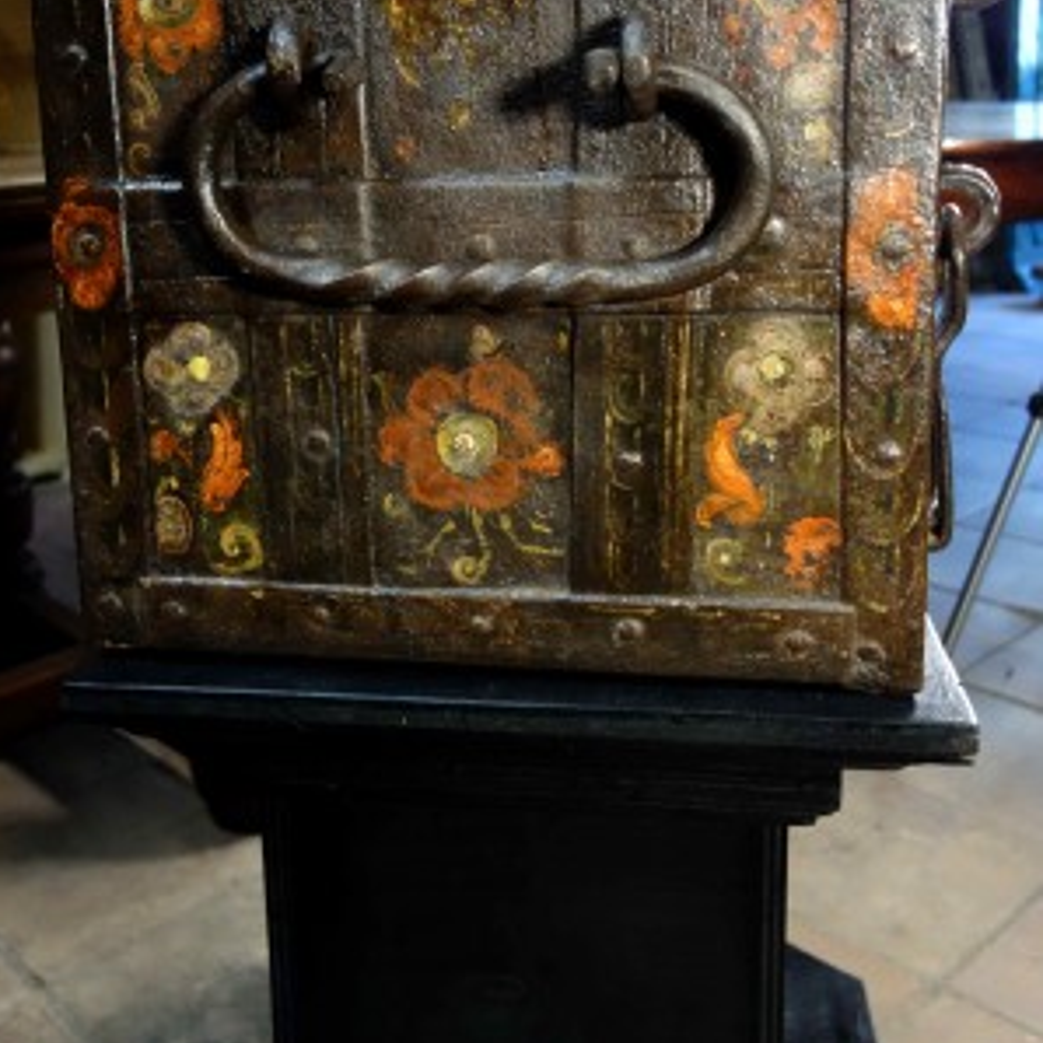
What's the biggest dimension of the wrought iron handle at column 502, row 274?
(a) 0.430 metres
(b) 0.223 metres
(b) 0.223 metres
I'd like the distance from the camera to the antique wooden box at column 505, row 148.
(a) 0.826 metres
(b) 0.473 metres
(a) 0.826 metres
